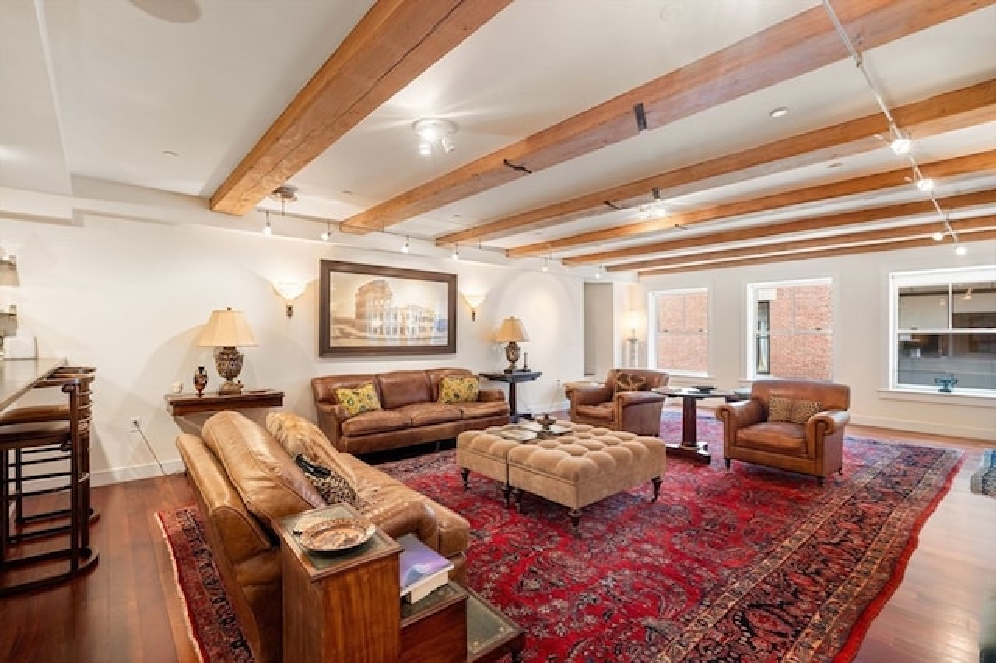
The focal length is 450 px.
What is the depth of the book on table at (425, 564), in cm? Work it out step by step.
Endpoints: (410, 533), (411, 603)
True size ≈ 23.6 cm
Size in pixels = √((411 - 410)² + (603 - 533)²) = 70 px
Distance = focal length · true size / size in pixels = 450 · 23.6 / 70 = 151.7 cm
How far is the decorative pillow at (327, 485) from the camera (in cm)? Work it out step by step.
Endpoints: (301, 453), (357, 508)
True size ≈ 35.4 cm
Size in pixels = √((357 - 301)² + (508 - 453)²) = 78 px
Distance = focal length · true size / size in pixels = 450 · 35.4 / 78 = 204.2 cm
